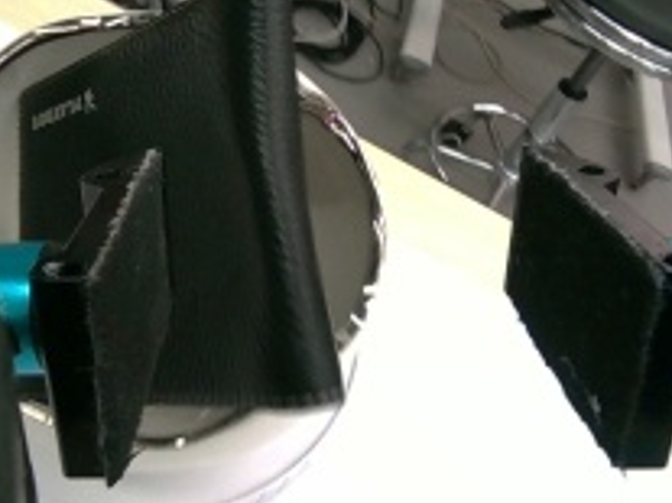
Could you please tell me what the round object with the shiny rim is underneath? The round object with the shiny rim is under the black leather wallet.
How far is the black wallet at (248, 180) located from the spot at (215, 478), in centimeters? Answer in a sentence. It comes to 12.1 centimetres.
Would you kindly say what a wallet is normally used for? Carrying money and cards
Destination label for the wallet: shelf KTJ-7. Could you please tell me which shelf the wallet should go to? The wallet should go to shelf KTJ-7.
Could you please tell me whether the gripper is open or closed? The gripper is open.
